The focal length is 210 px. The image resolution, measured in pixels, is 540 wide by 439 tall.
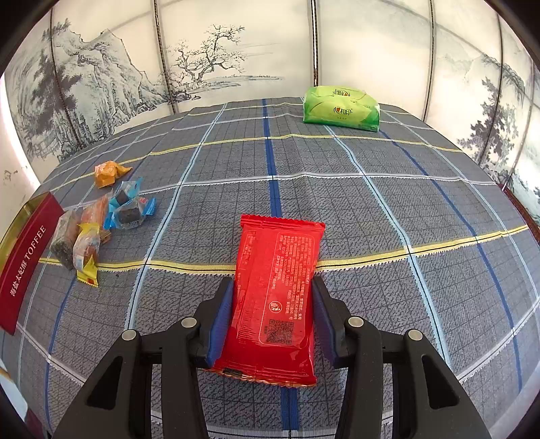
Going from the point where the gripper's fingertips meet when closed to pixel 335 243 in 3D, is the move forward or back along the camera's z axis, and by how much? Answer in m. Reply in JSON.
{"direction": "forward", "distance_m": 0.021}

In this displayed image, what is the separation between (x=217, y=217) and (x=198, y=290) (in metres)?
0.07

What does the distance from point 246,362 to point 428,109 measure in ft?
3.27

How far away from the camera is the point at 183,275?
139 mm

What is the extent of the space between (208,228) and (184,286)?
0.06 metres

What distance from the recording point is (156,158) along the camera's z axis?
0.28 meters

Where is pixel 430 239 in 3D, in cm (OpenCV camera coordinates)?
(14.1, 1.0, 14.4)

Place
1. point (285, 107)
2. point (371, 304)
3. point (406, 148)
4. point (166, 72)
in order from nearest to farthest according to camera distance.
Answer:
point (371, 304) < point (406, 148) < point (285, 107) < point (166, 72)

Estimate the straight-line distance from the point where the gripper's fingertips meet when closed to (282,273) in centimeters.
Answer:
1.7

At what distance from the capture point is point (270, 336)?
9.7 cm

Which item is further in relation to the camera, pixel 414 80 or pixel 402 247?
pixel 414 80

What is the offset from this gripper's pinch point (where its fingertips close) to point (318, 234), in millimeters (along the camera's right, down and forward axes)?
(31, -33, 9)

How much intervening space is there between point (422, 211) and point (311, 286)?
0.15 meters

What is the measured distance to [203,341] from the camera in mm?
68

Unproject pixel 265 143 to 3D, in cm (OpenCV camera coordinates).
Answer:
(-0.8, -12.0, 27.5)

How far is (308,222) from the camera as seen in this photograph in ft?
0.47

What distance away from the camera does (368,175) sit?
211 millimetres

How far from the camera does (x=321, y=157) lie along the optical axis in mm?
239

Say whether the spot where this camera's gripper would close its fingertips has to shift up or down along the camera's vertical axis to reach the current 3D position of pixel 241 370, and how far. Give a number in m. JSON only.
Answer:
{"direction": "down", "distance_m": 0.036}

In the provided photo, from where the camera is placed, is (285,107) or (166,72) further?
(166,72)

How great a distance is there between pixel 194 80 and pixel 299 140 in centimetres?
53.1

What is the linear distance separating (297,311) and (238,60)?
2.297ft

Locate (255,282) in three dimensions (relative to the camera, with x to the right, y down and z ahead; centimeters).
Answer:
(-0.9, 3.0, 11.4)

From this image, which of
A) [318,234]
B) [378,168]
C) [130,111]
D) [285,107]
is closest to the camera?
[318,234]

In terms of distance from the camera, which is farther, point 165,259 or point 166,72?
point 166,72

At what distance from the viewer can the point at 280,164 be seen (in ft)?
0.76

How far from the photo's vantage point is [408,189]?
0.19 m
